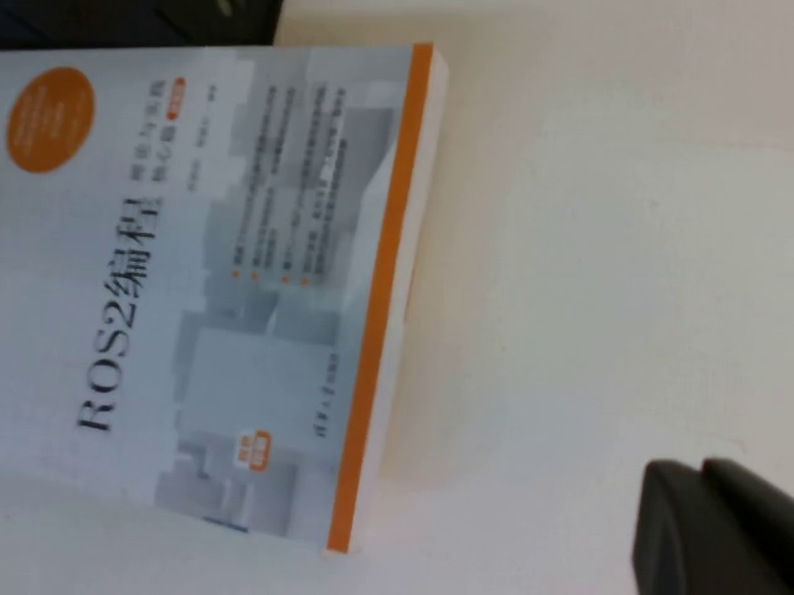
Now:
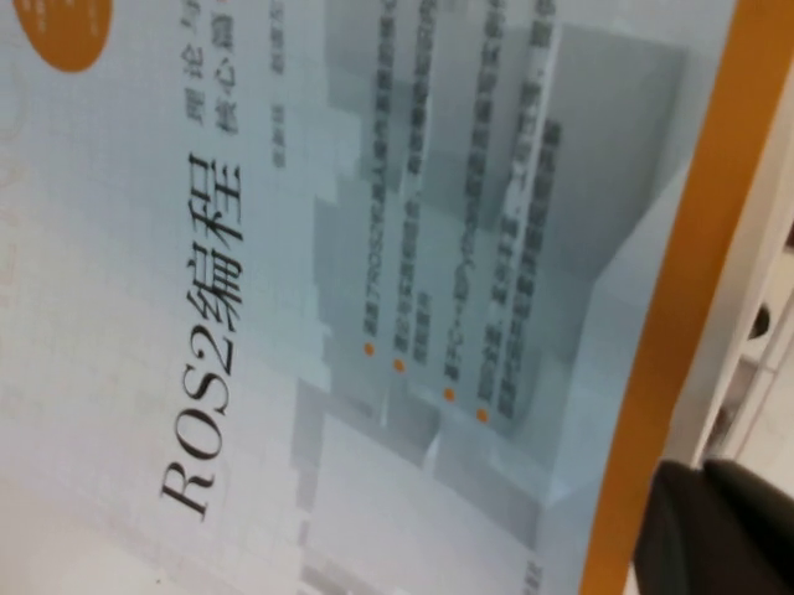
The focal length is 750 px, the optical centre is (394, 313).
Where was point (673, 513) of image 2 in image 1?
on the gripper
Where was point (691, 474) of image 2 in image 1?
on the gripper
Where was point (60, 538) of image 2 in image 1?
out of view
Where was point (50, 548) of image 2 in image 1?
out of view
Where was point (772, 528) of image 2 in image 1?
on the gripper
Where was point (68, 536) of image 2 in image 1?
out of view
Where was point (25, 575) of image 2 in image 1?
out of view
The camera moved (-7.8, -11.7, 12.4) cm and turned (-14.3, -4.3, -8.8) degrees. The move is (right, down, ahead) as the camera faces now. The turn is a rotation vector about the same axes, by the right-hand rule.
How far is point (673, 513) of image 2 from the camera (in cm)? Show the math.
Same point in image 1: it moves with the camera, so can't triangulate
Estimated depth ≈ 10.0 cm
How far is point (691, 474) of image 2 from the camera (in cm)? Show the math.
Same point in image 1: it moves with the camera, so can't triangulate
Estimated depth ≈ 10.8 cm
